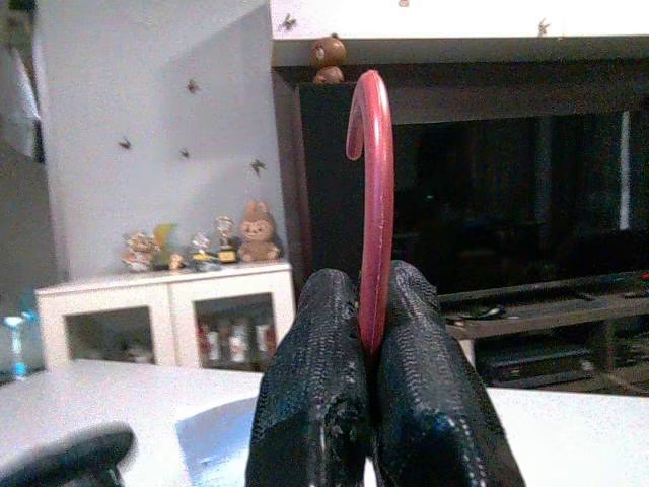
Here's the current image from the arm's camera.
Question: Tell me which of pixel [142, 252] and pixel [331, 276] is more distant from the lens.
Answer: pixel [142, 252]

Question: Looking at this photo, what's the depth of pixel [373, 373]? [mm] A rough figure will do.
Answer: 69

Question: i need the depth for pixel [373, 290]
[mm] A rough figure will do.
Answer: 69

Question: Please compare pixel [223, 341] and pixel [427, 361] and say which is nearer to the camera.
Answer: pixel [427, 361]

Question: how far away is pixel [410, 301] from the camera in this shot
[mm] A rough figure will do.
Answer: 76

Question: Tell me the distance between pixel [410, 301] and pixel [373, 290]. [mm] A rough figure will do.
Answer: 12

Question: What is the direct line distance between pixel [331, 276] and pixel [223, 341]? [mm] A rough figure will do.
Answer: 1145

